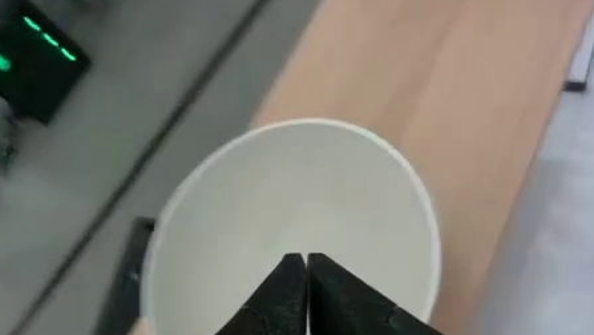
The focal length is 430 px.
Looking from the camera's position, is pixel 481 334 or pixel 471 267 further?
pixel 481 334

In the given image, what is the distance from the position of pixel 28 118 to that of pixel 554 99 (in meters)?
2.814

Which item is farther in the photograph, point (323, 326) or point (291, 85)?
point (291, 85)

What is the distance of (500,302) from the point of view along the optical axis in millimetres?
358

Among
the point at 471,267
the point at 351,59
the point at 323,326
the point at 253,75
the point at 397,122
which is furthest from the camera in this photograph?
the point at 253,75

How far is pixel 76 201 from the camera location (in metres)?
1.934

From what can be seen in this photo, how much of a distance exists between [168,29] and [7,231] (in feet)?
4.358

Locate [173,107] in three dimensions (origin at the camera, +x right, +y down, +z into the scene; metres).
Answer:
(-0.571, -0.277, 1.965)

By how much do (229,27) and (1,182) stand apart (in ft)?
5.054

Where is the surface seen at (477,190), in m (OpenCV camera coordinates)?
(0.104, 0.014, 0.257)

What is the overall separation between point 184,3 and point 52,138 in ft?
3.371

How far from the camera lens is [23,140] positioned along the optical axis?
93.99 inches

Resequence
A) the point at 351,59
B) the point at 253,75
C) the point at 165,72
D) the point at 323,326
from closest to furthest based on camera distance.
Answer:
1. the point at 323,326
2. the point at 351,59
3. the point at 253,75
4. the point at 165,72

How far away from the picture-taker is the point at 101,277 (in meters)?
1.639

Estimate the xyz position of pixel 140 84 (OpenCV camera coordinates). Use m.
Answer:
(-0.795, -0.419, 2.152)

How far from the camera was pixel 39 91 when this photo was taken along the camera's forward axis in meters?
2.256

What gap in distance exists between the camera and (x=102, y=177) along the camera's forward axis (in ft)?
6.345

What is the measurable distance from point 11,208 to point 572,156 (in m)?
2.469

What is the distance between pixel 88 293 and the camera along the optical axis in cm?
163.0

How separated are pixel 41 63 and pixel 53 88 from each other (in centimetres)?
14.9

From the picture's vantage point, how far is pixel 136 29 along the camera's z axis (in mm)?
2411

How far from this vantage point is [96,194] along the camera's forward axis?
1.901 meters

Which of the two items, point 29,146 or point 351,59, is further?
point 29,146
